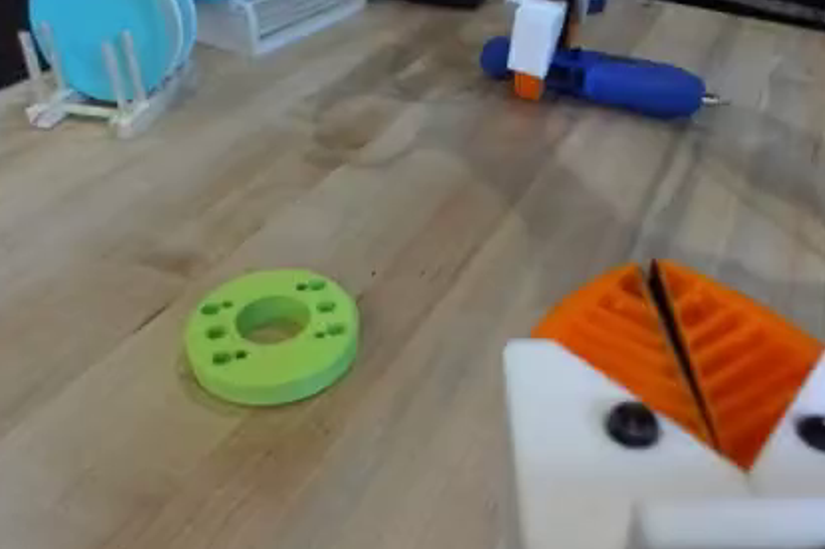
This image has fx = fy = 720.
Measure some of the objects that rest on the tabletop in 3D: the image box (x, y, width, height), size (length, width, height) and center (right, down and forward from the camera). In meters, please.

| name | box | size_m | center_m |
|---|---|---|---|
| green plastic ring | [185, 271, 175, 135] | [0.087, 0.082, 0.021] | [-0.073, 0.035, 0.401] |

